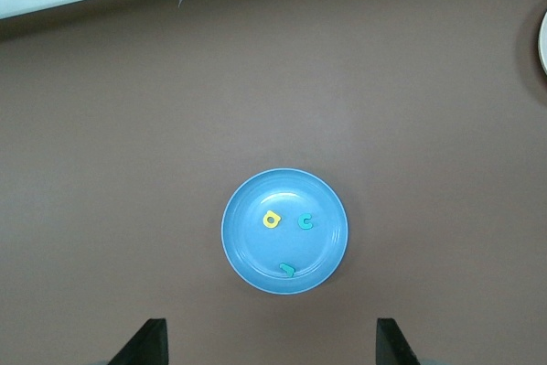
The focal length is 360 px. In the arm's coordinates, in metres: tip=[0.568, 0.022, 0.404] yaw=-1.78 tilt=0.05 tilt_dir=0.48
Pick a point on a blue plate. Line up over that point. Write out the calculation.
Blue plate: pixel (285, 221)
Going straight down, the gripper lands at: (298, 218)
Error right in the picture ≈ -0.021 m
Error up in the picture ≈ -0.004 m
Picture right, in the arm's axes = (cos(yaw), sin(yaw)) = (cos(-1.78), sin(-1.78)) = (-0.208, -0.978)
Picture up, in the arm's axes = (-sin(yaw), cos(yaw)) = (0.978, -0.208)
Move = error right × picture right + error up × picture up = -0.021 × (-0.208, -0.978) + (-0.004) × (0.978, -0.208) = (0.000, 0.021) m
Target = tip + move = (0.568, 0.022) + (0.000, 0.021) = (0.568, 0.043) m
Length of the move = √(0.000² + 0.021²) = 0.021 m
Lined up before moving (within 0.02 m)? 0.021 ≥ 0.02, so no
